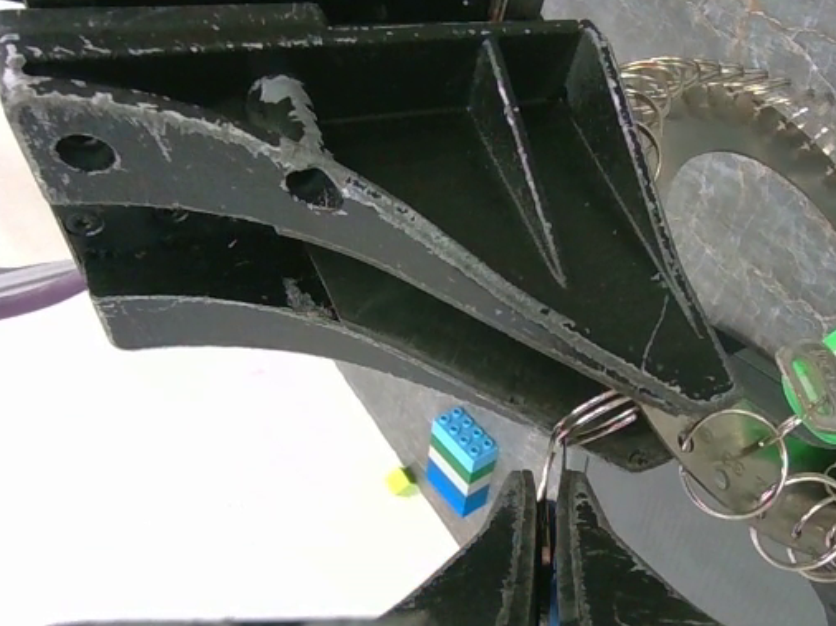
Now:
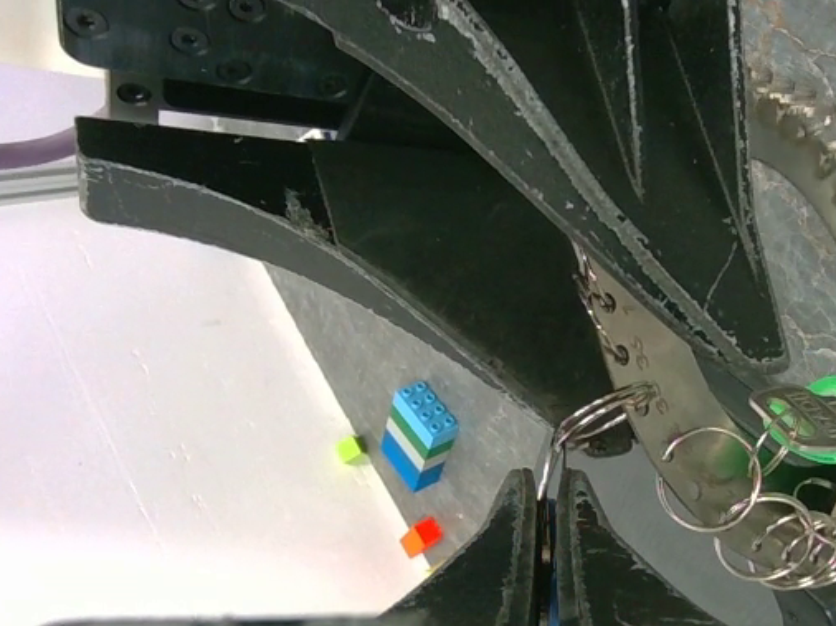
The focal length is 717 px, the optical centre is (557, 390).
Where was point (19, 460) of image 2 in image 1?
[89, 522]
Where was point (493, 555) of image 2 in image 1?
on the gripper
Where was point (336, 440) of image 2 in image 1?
[384, 472]
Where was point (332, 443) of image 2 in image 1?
[381, 476]
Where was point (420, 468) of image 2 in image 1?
[465, 492]
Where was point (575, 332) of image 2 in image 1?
moved
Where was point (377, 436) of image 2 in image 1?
[422, 466]
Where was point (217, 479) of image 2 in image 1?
[274, 523]
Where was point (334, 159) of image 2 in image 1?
moved
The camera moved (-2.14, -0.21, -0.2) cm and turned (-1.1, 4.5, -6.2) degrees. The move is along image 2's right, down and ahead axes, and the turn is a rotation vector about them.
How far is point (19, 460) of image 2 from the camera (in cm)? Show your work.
Same point in image 1: (89, 522)
Lens distortion: too large to triangulate
Estimated depth ~ 70.5 cm
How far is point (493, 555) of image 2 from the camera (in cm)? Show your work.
Same point in image 1: it moves with the camera, so can't triangulate
Estimated depth ~ 9.6 cm
